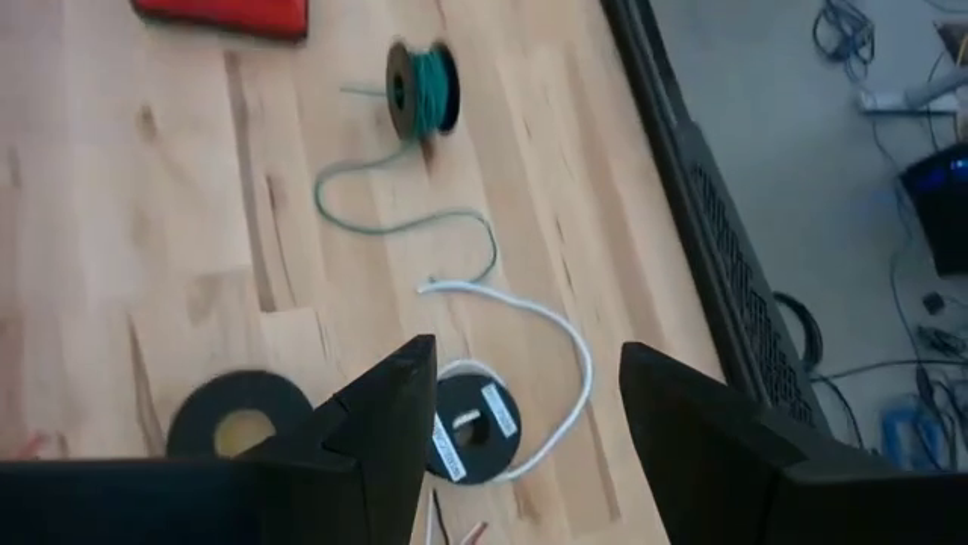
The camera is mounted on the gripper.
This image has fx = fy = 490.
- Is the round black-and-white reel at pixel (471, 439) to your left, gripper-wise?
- Yep
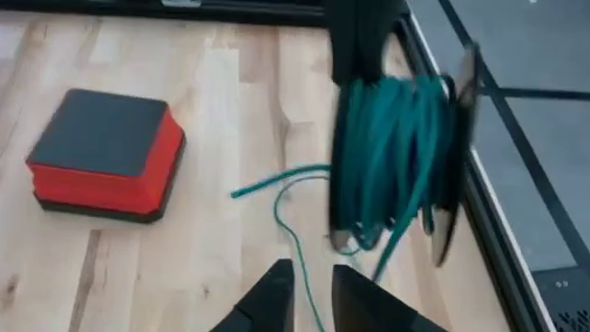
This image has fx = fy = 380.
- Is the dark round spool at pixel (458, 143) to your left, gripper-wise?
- Nope
